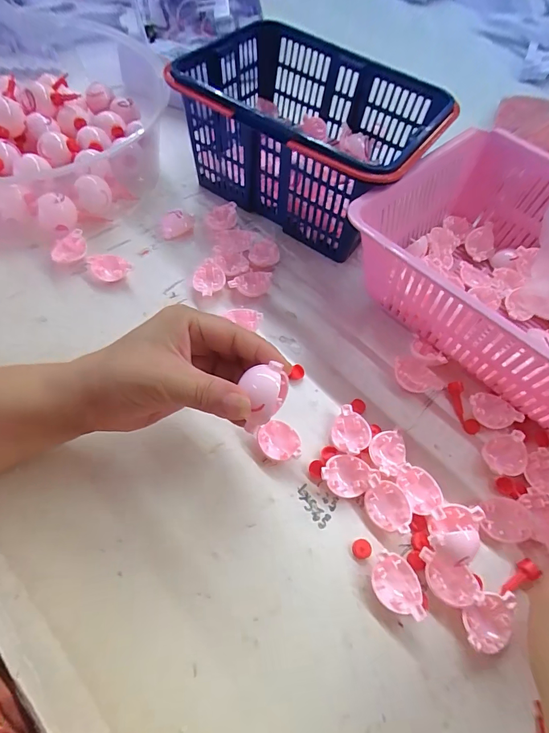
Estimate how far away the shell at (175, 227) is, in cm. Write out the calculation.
Endpoints: (160, 225), (193, 225)
Real size ≈ 3.3 cm
Size in the image = 193 − 160 = 33 px
Focal length ≈ 390 px
Depth = focal length × real size / size in the image = 390 × 3.3 / 33 = 39.0 cm
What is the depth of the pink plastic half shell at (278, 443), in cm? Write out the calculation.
Endpoints: (256, 440), (300, 440)
Real size ≈ 3.3 cm
Size in the image = 300 − 256 = 44 px
Depth = focal length × real size / size in the image = 390 × 3.3 / 44 = 29.2 cm
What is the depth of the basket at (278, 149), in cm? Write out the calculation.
Endpoints: (176, 59), (396, 181)
Real size ≈ 25.7 cm
Size in the image = √((396 − 176)² + (181 − 59)²) = 252 px
Depth = focal length × real size / size in the image = 390 × 25.7 / 252 = 39.8 cm
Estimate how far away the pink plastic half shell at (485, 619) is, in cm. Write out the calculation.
Endpoints: (489, 592), (489, 655)
Real size ≈ 3.9 cm
Size in the image = 655 − 592 = 63 px
Depth = focal length × real size / size in the image = 390 × 3.9 / 63 = 24.1 cm
